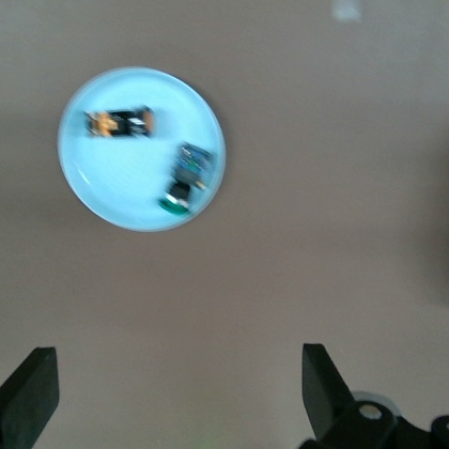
(1) Could you work out how far sideways the hand needs to shift to line up with the light blue plate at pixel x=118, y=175? [centimeters]
Solution: left: 9.8cm
(2) After a 10cm push forward along its pointing axis, is the end effector still shy of the light blue plate? Reply YES or NO.
Solution: YES
